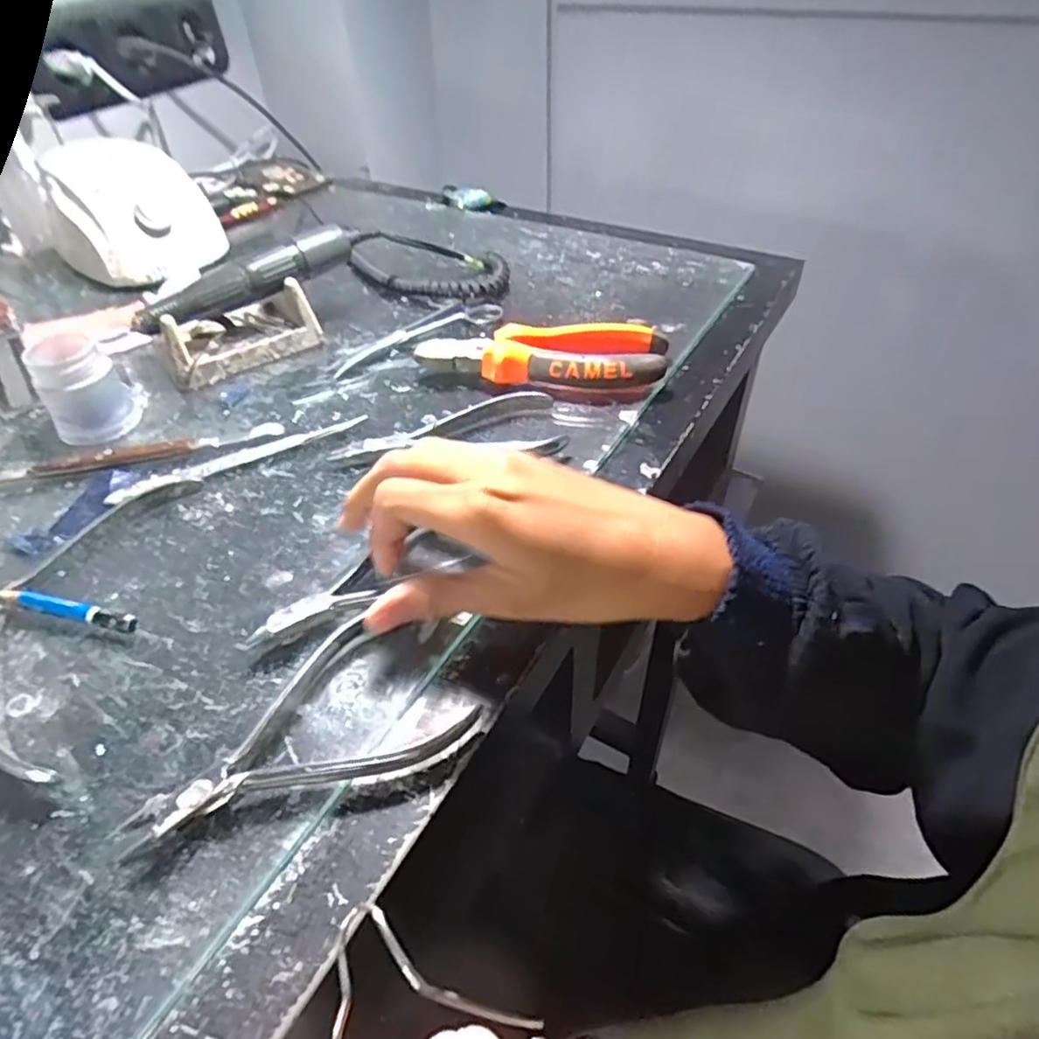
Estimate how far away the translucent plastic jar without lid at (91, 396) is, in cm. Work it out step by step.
Edge pixels: (59, 334), (114, 441)
Actual span across the view: about 6.9 cm
Span in pixels = sqrt((114 - 59)^2 + (441 - 334)^2) = 120 px
Focal length: about 660 px
Distance from the camera = focal length * actual span / span in pixels = 660 * 6.9 / 120 = 38.0 cm
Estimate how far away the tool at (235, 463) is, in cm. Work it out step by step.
Edge pixels: (104, 501), (363, 422)
Actual span across the view: about 14.9 cm
Span in pixels = sqrt((363 - 104)^2 + (501 - 422)^2) = 271 px
Distance from the camera = focal length * actual span / span in pixels = 660 * 14.9 / 271 = 36.3 cm
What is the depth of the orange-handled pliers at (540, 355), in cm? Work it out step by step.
Edge pixels: (414, 355), (666, 355)
Actual span across the view: about 15.8 cm
Span in pixels = 666 - 414 = 252 px
Distance from the camera = focal length * actual span / span in pixels = 660 * 15.8 / 252 = 41.4 cm
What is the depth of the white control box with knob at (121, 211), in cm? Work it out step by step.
Edge pixels: (52, 235), (227, 237)
Actual span across the view: about 14.2 cm
Span in pixels = sqrt((227 - 52)^2 + (237 - 235)^2) = 175 px
Distance from the camera = focal length * actual span / span in pixels = 660 * 14.2 / 175 = 53.6 cm
